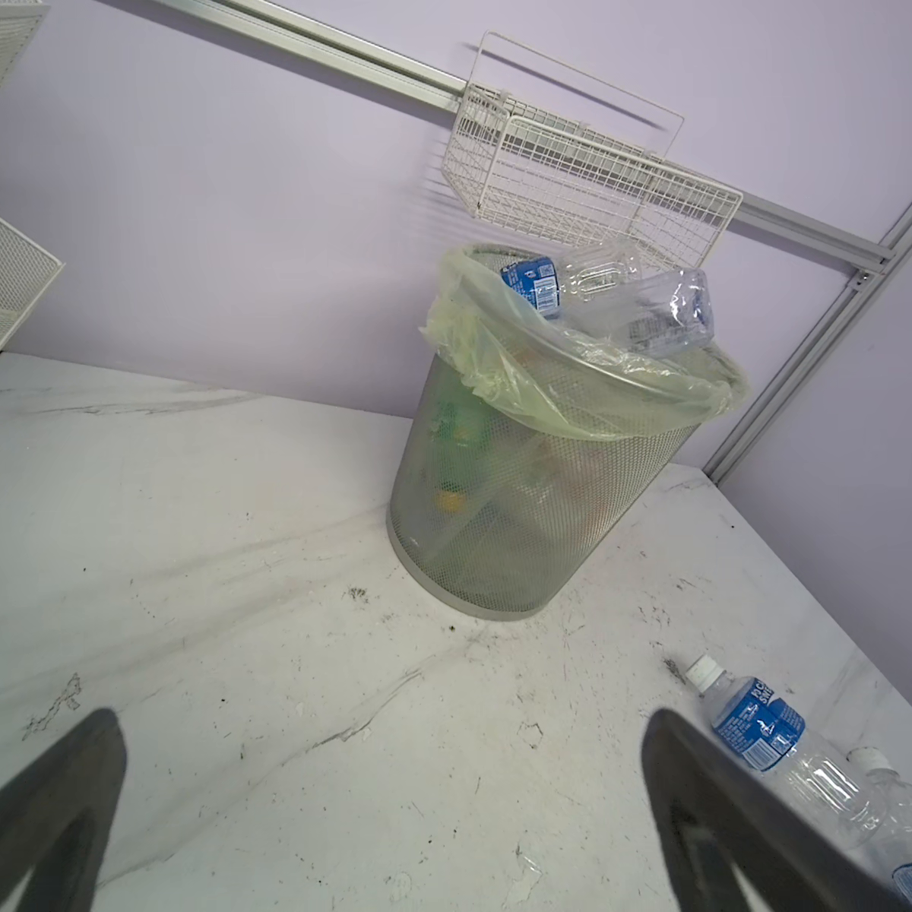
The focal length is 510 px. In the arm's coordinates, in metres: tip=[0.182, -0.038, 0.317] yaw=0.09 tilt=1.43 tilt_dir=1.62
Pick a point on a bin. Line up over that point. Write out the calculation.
Bin: at (515, 489)
Where the gripper would land: below the picture
Gap right in the picture ≈ 0.160 m
Gap up in the picture ≈ 0.290 m
Picture right, in the arm's axes = (cos(yaw), sin(yaw)) = (cos(0.09), sin(0.09)) = (0.996, 0.090)
Picture up, in the arm's axes = (-sin(yaw), cos(yaw)) = (-0.090, 0.996)
Move = gap right × picture right + gap up × picture up = 0.160 × (0.996, 0.090) + 0.290 × (-0.090, 0.996) = (0.133, 0.303) m
New position = tip + move = (0.182, -0.038) + (0.133, 0.303) = (0.315, 0.265) m
Distance to move = √(0.133² + 0.303²) = 0.331 m
Lined up before moving (within 0.02 m)? 0.331 ≥ 0.02, so no
